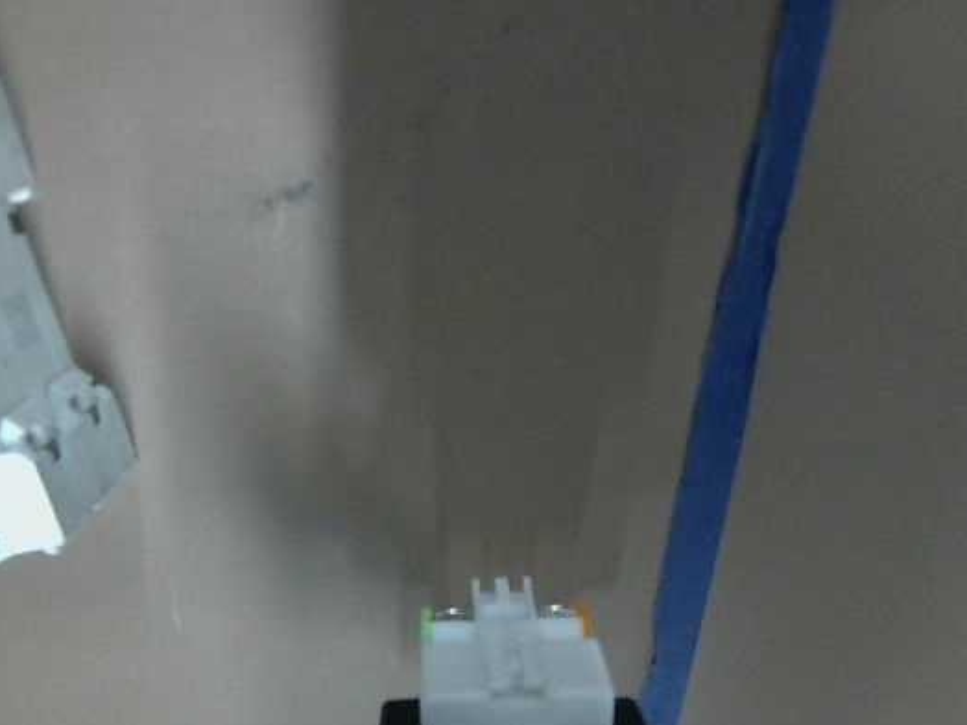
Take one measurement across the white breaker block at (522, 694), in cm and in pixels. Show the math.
Physical size ≈ 3.0 cm
Edges: (422, 700), (613, 689)
Apparent size = √((613 − 422)² + (700 − 689)²) = 191 px
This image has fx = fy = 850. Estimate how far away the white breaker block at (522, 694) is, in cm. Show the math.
Distance from the camera = focal length × physical size / apparent size = 850 × 3.0 / 191 = 13.4 cm
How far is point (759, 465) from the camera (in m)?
0.17
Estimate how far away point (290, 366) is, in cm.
16.5
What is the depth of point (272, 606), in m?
0.18
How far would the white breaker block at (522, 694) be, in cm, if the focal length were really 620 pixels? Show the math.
Distance from the camera = focal length × physical size / apparent size = 620 × 3.0 / 191 = 9.7 cm
